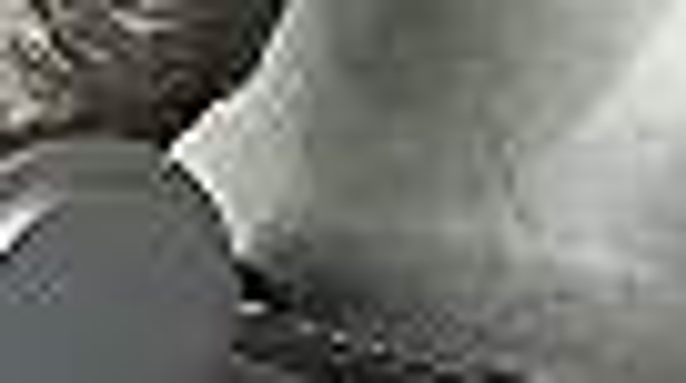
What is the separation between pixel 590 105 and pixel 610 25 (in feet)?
0.194

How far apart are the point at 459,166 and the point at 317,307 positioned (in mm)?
197

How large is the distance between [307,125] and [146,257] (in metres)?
0.503

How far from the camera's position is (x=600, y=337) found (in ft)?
2.116

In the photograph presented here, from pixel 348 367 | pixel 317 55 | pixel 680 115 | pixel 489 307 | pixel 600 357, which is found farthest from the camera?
pixel 317 55

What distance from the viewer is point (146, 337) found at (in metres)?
0.324

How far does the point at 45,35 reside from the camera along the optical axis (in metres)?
0.497

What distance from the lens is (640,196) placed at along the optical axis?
61.8cm

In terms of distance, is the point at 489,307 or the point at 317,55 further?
the point at 317,55

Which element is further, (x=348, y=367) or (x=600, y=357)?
(x=600, y=357)

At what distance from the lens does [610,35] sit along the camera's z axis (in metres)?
0.624

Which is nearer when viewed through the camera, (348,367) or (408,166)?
(348,367)

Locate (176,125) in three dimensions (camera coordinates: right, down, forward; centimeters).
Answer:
(-9.9, -4.0, 56.1)

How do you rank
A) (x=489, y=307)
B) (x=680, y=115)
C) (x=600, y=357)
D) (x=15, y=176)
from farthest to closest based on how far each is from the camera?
(x=489, y=307) > (x=600, y=357) > (x=680, y=115) > (x=15, y=176)

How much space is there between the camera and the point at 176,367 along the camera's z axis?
336 mm

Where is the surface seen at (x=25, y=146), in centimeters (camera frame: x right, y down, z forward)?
(-10.2, -1.5, 30.5)

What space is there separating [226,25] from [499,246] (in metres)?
0.288

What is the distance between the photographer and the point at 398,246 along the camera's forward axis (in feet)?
2.481

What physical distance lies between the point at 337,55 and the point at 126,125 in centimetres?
29.2

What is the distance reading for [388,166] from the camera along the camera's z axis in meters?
0.759

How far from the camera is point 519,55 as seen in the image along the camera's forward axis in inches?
26.41

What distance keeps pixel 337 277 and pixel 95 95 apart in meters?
0.339

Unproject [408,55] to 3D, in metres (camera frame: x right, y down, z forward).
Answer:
(0.054, -0.112, 0.737)
